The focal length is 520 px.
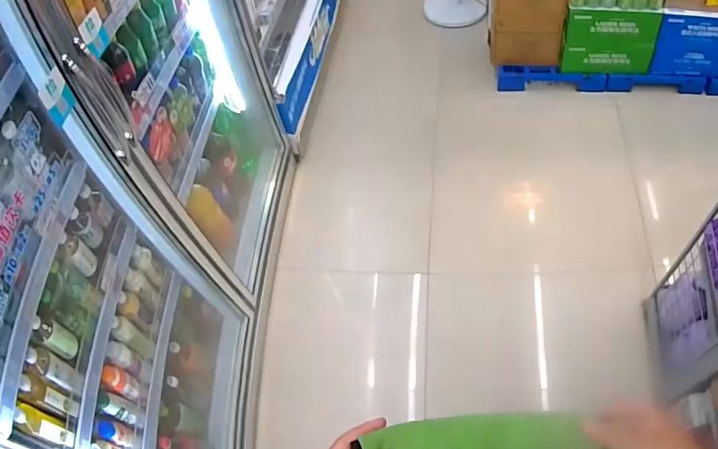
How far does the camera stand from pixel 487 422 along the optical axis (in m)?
0.492

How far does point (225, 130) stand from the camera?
175.8 centimetres

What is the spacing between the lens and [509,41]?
201.8cm

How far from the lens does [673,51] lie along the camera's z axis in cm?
189.6

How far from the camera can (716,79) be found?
200.9cm

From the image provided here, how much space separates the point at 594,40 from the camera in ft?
6.309

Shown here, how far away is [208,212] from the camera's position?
1.599m

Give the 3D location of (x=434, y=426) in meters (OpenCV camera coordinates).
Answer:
(0.062, 0.203, 0.488)

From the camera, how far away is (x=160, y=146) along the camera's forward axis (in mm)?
1291

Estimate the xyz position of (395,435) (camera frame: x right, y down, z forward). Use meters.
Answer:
(0.024, 0.207, 0.481)

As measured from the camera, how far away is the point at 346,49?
8.613ft
